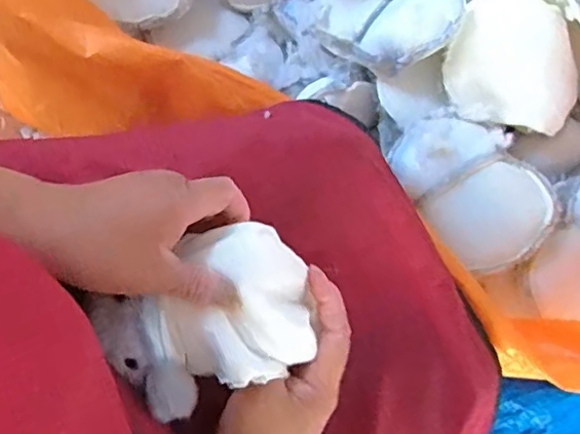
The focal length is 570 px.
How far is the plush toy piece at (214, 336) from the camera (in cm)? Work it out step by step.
Opposite edges: (105, 358), (307, 269)
True size ≈ 13.7 cm
Apparent size = √((307 − 105)² + (358 − 269)²) = 221 px
Distance from the camera = focal length × true size ÷ apparent size = 570 × 13.7 ÷ 221 = 35.3 cm
